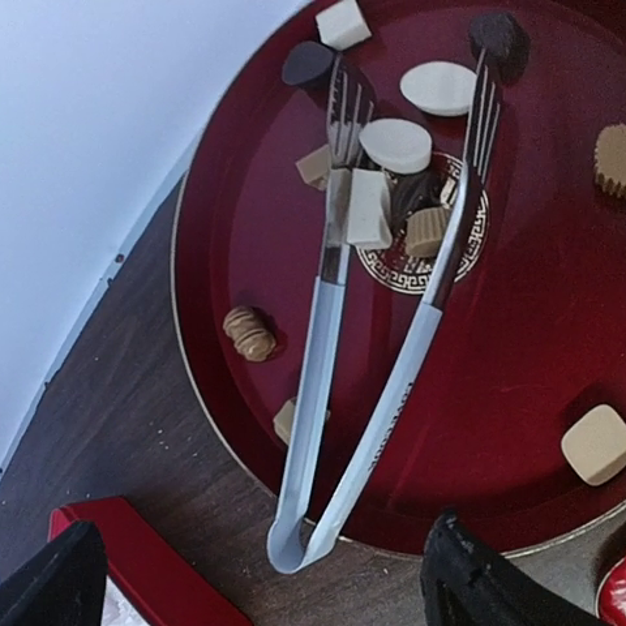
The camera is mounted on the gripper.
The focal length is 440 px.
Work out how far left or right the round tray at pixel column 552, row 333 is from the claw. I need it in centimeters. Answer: Should be 11.9 centimeters to the right.
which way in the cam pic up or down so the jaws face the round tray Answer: Looks like up.
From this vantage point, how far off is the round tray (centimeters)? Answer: The depth is 15.3 centimeters.
